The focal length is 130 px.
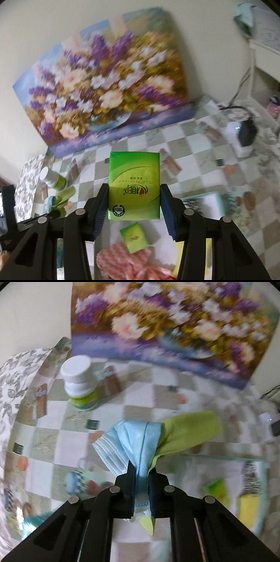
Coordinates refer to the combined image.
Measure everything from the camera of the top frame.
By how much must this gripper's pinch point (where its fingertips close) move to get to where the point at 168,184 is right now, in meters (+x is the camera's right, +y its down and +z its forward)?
(0.080, 0.065, 0.192)

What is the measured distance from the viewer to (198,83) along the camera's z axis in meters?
0.458

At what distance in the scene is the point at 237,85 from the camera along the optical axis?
0.429 meters

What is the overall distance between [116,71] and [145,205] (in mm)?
366

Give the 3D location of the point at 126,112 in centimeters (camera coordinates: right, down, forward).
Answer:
(-4.5, -9.1, 42.7)

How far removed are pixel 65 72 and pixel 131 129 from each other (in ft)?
0.993

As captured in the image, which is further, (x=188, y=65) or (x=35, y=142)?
(x=35, y=142)

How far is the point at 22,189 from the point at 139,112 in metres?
0.729

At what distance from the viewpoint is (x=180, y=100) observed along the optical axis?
0.410 metres

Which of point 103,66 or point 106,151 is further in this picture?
point 106,151

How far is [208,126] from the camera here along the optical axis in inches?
15.64

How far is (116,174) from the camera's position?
11.0cm

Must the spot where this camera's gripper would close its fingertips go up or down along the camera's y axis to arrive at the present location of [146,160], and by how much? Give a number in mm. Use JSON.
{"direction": "up", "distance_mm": 29}

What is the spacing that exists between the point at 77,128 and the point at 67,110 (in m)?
0.078

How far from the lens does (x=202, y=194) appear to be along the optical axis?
25.3 centimetres

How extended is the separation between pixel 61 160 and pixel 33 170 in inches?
9.33

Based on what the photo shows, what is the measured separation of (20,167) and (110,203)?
1.071 meters

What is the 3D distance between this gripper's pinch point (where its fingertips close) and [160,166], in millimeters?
242

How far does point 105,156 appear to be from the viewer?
17.31 inches

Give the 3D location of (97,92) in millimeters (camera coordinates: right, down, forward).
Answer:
(-130, -153, 382)

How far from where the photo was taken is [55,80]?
34.1 cm

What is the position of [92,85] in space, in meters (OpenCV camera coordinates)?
(-0.146, -0.171, 0.368)

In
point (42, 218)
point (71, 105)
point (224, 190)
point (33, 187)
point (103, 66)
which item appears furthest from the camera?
point (33, 187)

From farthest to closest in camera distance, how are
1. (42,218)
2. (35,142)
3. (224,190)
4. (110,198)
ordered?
(35,142)
(224,190)
(110,198)
(42,218)

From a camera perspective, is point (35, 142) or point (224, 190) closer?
point (224, 190)

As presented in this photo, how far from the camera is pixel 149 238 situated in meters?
0.238

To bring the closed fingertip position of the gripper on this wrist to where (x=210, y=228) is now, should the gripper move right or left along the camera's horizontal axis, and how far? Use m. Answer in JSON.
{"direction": "right", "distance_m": 0.051}
